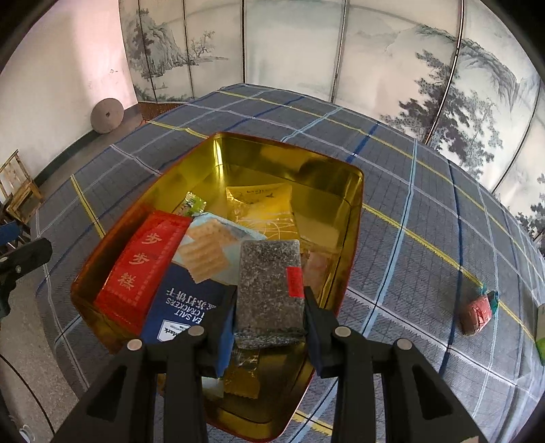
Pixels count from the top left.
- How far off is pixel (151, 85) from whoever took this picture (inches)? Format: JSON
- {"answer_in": 49.0}
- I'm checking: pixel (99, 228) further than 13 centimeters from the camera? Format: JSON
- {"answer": true}
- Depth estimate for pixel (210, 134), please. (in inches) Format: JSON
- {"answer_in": 12.5}
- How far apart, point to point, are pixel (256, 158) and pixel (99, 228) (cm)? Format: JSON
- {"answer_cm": 21.2}
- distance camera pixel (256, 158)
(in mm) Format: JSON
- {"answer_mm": 234}
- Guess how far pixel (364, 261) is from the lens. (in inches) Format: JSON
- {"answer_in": 7.2}
